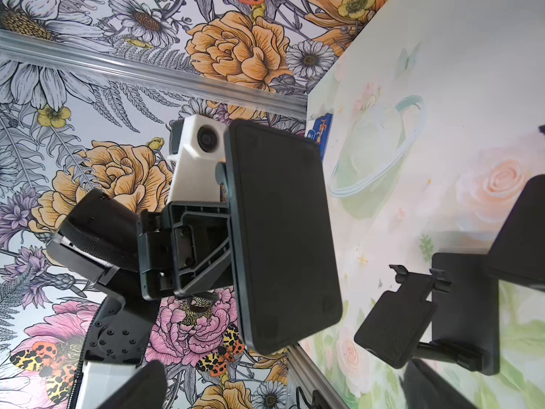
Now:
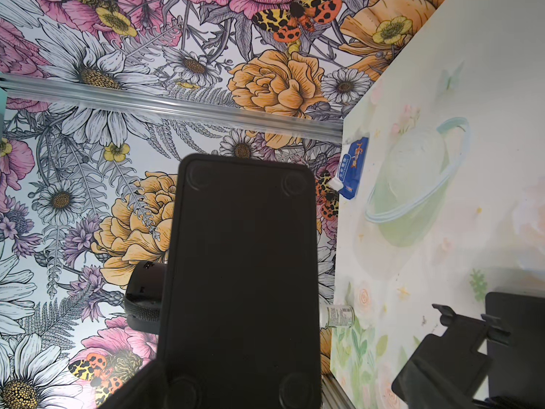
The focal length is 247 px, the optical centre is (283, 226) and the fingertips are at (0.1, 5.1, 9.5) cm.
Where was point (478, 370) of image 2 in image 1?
[425, 315]
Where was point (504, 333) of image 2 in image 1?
[447, 283]
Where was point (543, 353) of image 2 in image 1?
[474, 299]
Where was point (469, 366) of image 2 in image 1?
[419, 312]
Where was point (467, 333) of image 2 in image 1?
[417, 285]
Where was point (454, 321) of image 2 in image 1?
[406, 278]
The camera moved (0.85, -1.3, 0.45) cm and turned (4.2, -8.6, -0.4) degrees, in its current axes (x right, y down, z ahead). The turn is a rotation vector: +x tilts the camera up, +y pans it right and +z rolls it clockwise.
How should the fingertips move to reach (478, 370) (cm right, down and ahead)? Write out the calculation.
Match in image 1: (425, 315)
Lens distortion: small, but non-square pixels can throw off triangulation
Depth ≈ 19.5 cm
Right of the camera ≈ 15.4 cm
Down from the camera ≈ 10.6 cm
Offset = (right, down, depth) − fingertips = (15.4, 10.6, 19.5) − (0.1, 5.1, 9.5) = (15.3, 5.5, 10.0) cm
If I closed now, would that point be between the fingertips? no
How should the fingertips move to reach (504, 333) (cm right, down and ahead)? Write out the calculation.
Match in image 1: (447, 283)
Lens distortion: small, but non-square pixels can throw off triangulation
Depth ≈ 20.1 cm
Right of the camera ≈ 18.1 cm
Down from the camera ≈ 8.1 cm
Offset = (right, down, depth) − fingertips = (18.1, 8.1, 20.1) − (0.1, 5.1, 9.5) = (18.0, 3.0, 10.6) cm
If I closed now, would that point be between the fingertips? no
